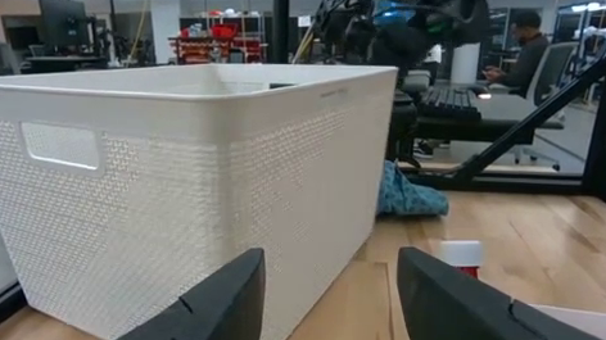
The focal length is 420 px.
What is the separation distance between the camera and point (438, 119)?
3.587ft

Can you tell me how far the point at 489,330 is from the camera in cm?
6.4

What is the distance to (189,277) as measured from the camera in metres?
0.271

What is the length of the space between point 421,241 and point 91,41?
4346 mm

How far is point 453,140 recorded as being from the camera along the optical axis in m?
1.084

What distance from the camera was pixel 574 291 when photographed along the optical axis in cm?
43.1

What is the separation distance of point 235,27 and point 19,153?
4.943m

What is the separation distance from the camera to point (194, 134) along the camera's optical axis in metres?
0.228

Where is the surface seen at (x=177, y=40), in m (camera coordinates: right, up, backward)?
(-1.444, 1.486, -4.821)

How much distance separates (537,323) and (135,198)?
25.0 cm

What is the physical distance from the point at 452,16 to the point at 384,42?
0.091m

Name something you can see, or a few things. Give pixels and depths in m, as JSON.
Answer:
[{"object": "big basket", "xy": [179, 162], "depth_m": 0.240}]

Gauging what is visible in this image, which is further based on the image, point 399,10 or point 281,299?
point 399,10

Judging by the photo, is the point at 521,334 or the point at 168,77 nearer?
the point at 521,334

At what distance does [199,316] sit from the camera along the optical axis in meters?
0.066

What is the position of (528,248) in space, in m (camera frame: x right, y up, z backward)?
(0.286, -0.100, -0.525)

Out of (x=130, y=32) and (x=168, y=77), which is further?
(x=130, y=32)

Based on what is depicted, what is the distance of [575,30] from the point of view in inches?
187.57
